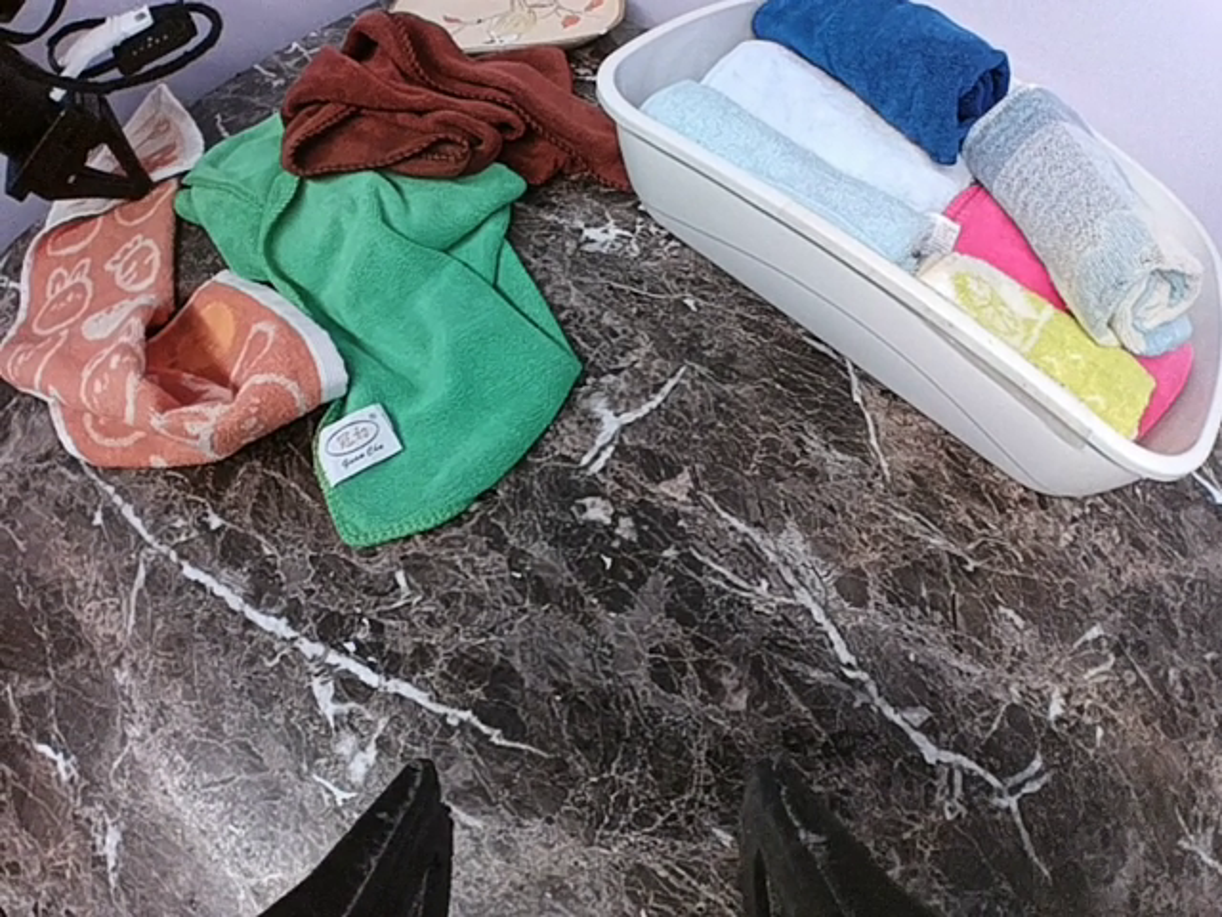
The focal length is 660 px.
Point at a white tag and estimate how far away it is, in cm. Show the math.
Location: (358, 440)
Opposite edges: (321, 460), (390, 426)
Size in pixels = √((390 − 321)² + (460 − 426)²) = 77 px
True size ≈ 3.3 cm
Distance = focal length × true size ÷ size in pixels = 660 × 3.3 ÷ 77 = 28.3 cm
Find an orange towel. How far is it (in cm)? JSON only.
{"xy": [86, 335], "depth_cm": 25.8}
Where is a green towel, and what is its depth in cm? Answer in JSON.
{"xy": [443, 329], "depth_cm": 28.4}
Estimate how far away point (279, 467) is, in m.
0.27
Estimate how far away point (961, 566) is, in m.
0.26
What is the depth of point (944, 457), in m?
0.28
